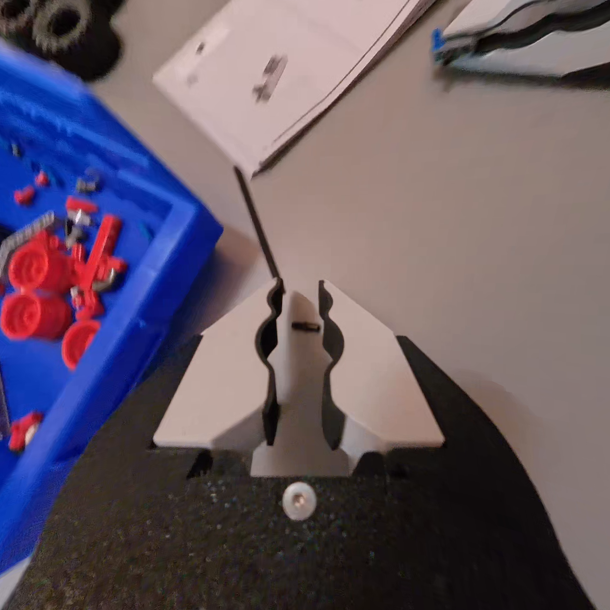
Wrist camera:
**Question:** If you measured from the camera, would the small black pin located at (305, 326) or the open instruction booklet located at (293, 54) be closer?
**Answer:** the small black pin

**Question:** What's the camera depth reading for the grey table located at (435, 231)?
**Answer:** 16.3 cm

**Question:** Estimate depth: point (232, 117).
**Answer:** 19.8 cm

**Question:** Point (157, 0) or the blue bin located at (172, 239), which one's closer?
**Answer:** the blue bin located at (172, 239)

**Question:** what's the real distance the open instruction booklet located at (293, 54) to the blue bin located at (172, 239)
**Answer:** 16.8 cm

